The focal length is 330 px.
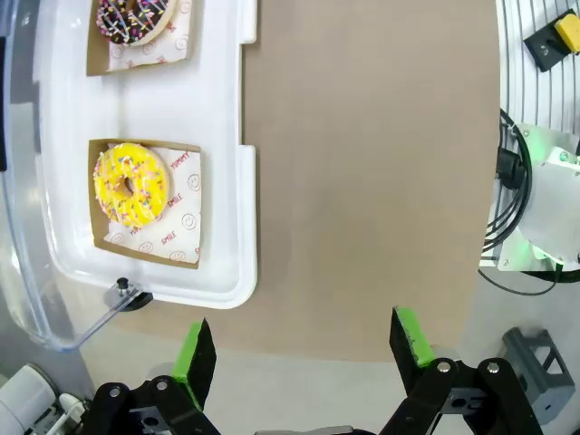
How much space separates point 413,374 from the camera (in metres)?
0.102

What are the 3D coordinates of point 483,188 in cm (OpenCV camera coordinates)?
(20.9, -3.7, 31.0)

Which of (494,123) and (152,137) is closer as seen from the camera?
(494,123)

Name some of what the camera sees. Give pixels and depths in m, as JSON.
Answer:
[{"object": "cardboard boat", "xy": [154, 259], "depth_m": 0.346}, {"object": "white tray", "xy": [237, 227], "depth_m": 0.330}]

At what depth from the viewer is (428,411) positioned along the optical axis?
72 millimetres

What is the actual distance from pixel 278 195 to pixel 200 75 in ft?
0.491

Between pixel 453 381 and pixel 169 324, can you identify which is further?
pixel 169 324

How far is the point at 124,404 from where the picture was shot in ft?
0.267

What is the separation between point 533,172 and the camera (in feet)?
1.285

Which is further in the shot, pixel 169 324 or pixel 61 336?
pixel 169 324

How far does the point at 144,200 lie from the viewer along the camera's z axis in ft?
1.041

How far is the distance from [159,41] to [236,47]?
0.093 metres

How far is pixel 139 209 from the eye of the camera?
12.70 inches

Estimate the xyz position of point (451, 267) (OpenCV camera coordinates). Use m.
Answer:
(0.185, 0.052, 0.340)

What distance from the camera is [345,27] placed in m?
0.280

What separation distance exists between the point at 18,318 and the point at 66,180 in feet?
0.684

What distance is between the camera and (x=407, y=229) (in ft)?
1.094

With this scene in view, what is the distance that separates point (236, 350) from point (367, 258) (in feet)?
0.772
